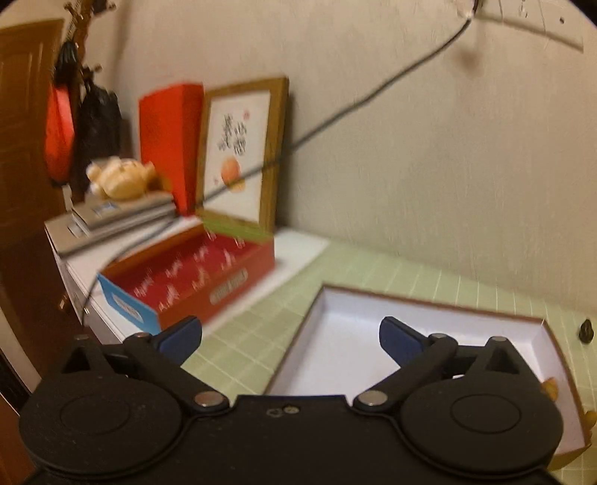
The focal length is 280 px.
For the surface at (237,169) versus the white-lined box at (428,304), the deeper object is the surface at (237,169).
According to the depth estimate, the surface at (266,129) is 0.536 metres from the camera.
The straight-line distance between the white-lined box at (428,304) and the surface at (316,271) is 0.202 metres.
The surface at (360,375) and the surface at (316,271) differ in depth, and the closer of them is the surface at (360,375).
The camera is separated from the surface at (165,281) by 0.438 metres.
